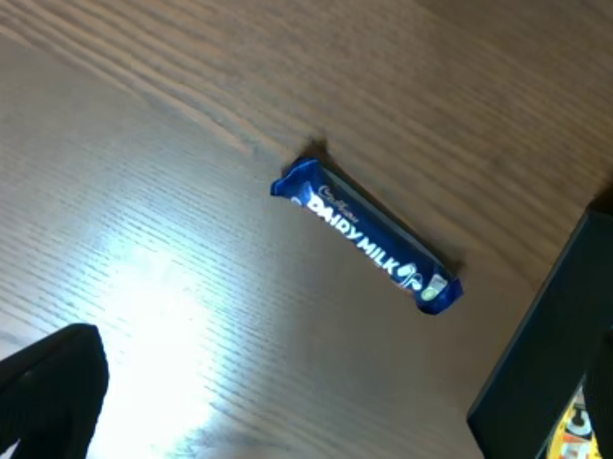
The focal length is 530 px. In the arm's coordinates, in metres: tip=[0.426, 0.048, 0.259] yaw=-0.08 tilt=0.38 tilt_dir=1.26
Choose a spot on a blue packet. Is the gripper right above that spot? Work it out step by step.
Blue packet: at (311, 183)
Going straight down, the gripper lands at: (305, 189)
Gap right in the image ≈ 0.004 m
Gap up in the image ≈ 0.004 m
Image right, in the arm's axes = (cos(yaw), sin(yaw)) = (cos(-0.08), sin(-0.08)) = (0.997, -0.080)
Image up, in the arm's axes = (-sin(yaw), cos(yaw)) = (0.080, 0.997)
Move = gap right · image right + gap up · image up = 0.004 · (0.997, -0.080) + 0.004 · (0.080, 0.997) = (0.004, 0.004) m
Goal = tip + move = (0.426, 0.048) + (0.004, 0.004) = (0.430, 0.052) m
Distance to move = √(0.004² + 0.004²) = 0.006 m
Lined up (within 0.02 m)? 0.006 < 0.02, so yes
